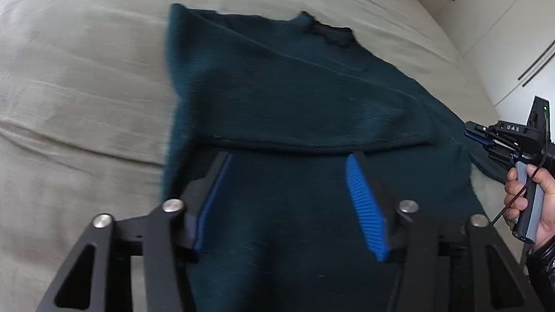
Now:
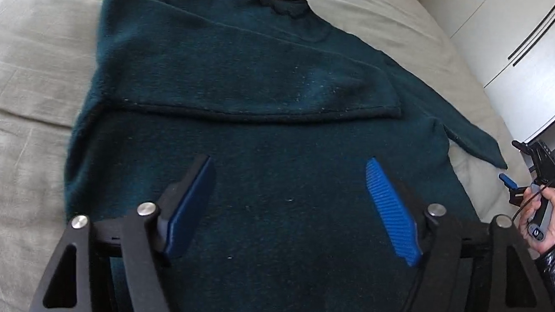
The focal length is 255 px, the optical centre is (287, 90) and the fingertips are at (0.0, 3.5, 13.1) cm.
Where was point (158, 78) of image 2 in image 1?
[243, 113]
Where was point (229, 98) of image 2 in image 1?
[306, 132]
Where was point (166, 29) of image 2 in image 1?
[239, 59]
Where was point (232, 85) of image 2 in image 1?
[306, 119]
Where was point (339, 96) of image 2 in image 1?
[389, 127]
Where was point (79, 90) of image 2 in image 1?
[158, 123]
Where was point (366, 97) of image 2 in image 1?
[407, 127]
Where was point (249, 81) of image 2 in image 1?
[318, 115]
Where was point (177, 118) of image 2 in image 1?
[263, 153]
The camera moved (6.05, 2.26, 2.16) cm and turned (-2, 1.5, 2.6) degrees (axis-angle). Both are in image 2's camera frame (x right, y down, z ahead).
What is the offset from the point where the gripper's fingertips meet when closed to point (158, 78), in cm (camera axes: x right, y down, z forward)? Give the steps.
In image 1: (243, 113)
Lens distortion: too large to triangulate
Depth ≈ 18.3 cm
Right of the camera ≈ -10.1 cm
Down from the camera ≈ -0.9 cm
From the fingertips = (right, down, depth) - fingertips = (-10.1, -0.9, 18.3) - (0.0, 3.5, 13.1) = (-10.1, -4.4, 5.2) cm
Is that point where the fingertips would close? no
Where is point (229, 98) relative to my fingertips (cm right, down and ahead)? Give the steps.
In image 1: (306, 132)
Lens distortion: small
Without the rotation = (306, 132) rotated by (2, -1.5, -2.6) degrees = (301, 122)
Disparity in x = 301 - 229 = 72 px
Pixels from centre = 301 - 287 = 14 px
Depth = (focal length · move right - pixels from centre · move ahead) / disparity = (255 · 6.05 - 14 · 2.16) / 72 = (1542.75 - 30.24) / 72 = 1512.51 / 72 = 21.0 cm
Right of the camera = (x - centre x) · depth / focal length = (229 - 287) · 21.0 / 255 = -4.8 cm
Down from the camera = (y - centre y) · depth / focal length = (98 - 90) · 21.0 / 255 = 0.7 cm
From the fingertips = (right, down, depth) - fingertips = (-4.8, 0.7, 21.0) - (0.0, 3.5, 13.1) = (-4.8, -2.8, 7.9) cm
Is that point where the fingertips would close? no
